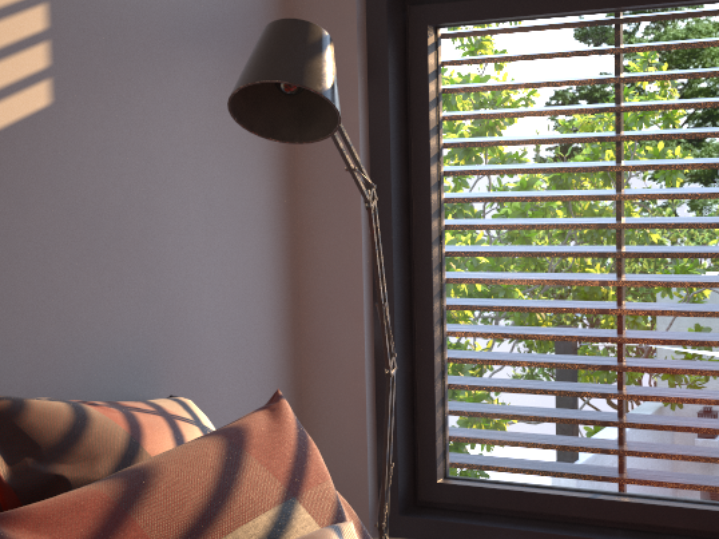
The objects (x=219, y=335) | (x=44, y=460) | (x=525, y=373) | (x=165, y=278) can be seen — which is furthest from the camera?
(x=525, y=373)

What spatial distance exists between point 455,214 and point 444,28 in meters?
0.47

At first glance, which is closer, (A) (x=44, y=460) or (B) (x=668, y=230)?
(A) (x=44, y=460)

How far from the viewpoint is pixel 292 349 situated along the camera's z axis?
3.06 meters

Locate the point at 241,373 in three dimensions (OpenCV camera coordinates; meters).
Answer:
(-0.28, 0.25, 2.85)

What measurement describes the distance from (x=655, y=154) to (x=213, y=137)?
3.42 feet

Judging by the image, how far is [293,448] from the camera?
197 cm

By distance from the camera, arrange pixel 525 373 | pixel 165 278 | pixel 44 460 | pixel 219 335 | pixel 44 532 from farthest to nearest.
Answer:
pixel 525 373, pixel 219 335, pixel 165 278, pixel 44 460, pixel 44 532

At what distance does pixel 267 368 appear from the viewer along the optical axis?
9.70 feet

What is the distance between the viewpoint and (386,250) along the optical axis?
119 inches

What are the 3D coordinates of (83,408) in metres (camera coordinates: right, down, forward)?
(-0.46, 0.23, 2.00)

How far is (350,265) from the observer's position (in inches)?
118

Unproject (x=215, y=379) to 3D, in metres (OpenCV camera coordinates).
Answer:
(-0.33, 0.26, 2.76)

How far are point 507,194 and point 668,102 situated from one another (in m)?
0.46

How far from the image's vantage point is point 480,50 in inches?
117

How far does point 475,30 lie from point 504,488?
116cm

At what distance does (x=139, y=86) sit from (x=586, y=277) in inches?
45.7

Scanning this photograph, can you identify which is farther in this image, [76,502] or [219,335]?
[219,335]

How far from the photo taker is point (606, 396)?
114 inches

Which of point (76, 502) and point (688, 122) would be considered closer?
point (76, 502)

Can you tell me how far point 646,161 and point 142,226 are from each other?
1187mm

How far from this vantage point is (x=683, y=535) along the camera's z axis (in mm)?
2799

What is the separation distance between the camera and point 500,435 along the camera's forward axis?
3033 mm
